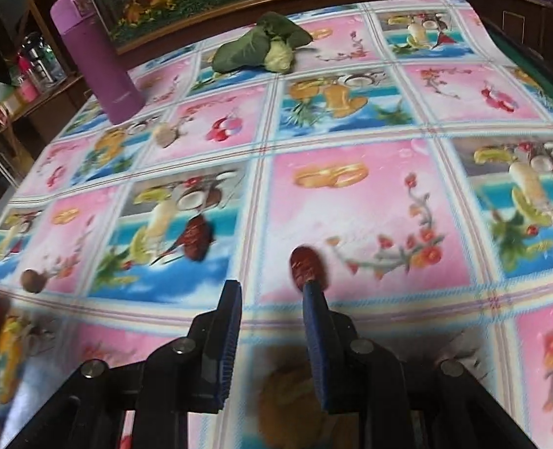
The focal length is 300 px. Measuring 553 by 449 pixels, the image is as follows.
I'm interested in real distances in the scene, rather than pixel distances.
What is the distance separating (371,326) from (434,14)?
451mm

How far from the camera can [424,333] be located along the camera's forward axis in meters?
0.131

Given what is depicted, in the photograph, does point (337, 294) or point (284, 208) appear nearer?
point (337, 294)

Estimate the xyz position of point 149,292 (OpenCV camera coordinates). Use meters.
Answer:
(-0.085, 0.047, 0.189)

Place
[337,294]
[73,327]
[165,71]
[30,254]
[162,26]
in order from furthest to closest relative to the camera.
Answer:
[162,26]
[165,71]
[30,254]
[73,327]
[337,294]

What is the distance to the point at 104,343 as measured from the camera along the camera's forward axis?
6.69 inches

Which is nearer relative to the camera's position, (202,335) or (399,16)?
(202,335)

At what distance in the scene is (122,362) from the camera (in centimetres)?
15.9

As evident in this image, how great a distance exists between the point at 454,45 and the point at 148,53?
4.113 feet

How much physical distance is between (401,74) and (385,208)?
198mm

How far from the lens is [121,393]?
0.199 ft

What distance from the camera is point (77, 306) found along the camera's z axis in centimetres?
19.6

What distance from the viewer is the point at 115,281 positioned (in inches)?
7.95

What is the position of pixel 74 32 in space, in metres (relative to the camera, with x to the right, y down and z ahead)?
(-0.267, -0.253, 0.271)

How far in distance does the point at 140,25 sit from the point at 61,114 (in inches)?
24.59

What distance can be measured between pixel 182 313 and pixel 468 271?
0.169 m

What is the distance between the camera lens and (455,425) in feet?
0.156

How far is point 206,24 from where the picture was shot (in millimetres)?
992

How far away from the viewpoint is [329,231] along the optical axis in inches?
7.25

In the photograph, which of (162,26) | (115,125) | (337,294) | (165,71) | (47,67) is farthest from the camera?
(47,67)

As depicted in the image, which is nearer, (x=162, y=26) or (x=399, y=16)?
(x=399, y=16)

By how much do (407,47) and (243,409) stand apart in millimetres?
429

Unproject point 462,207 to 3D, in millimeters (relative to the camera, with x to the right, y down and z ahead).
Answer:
(120, -10, 168)
